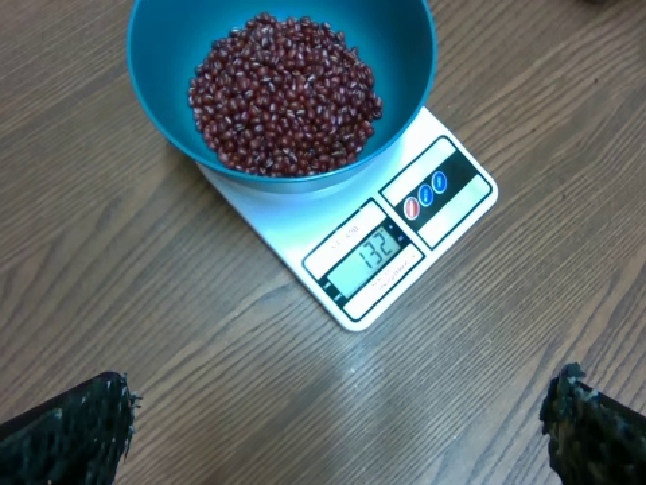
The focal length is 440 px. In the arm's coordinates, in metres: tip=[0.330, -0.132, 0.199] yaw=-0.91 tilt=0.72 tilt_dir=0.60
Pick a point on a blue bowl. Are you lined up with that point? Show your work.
Blue bowl: at (176, 26)
Spot straight below the gripper: (326, 375)
Gap right in the image ≈ -0.098 m
Gap up in the image ≈ 0.205 m
Image right, in the arm's axes = (cos(yaw), sin(yaw)) = (cos(-0.91), sin(-0.91)) = (0.614, -0.790)
Image up, in the arm's axes = (-sin(yaw), cos(yaw)) = (0.790, 0.614)
Move = gap right · image right + gap up · image up = -0.098 · (0.614, -0.790) + 0.205 · (0.790, 0.614) = (0.102, 0.203) m
Goal = tip + move = (0.330, -0.132) + (0.102, 0.203) = (0.432, 0.071) m
Length of the move = √(0.102² + 0.203²) = 0.227 m
Lined up (within 0.02 m)? 0.227 ≥ 0.02, so no
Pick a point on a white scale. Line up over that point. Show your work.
White scale: at (360, 235)
Spot straight below the gripper: (326, 375)
Gap right in the image ≈ 0.020 m
Gap up in the image ≈ 0.092 m
Image right, in the arm's axes = (cos(yaw), sin(yaw)) = (cos(-0.91), sin(-0.91)) = (0.614, -0.790)
Image up, in the arm's axes = (-sin(yaw), cos(yaw)) = (0.790, 0.614)
Move = gap right · image right + gap up · image up = 0.020 · (0.614, -0.790) + 0.092 · (0.790, 0.614) = (0.085, 0.041) m
Goal = tip + move = (0.330, -0.132) + (0.085, 0.041) = (0.415, -0.091) m
Length of the move = √(0.085² + 0.041²) = 0.094 m
Lined up before the move (within 0.02 m)? 0.094 ≥ 0.02, so no
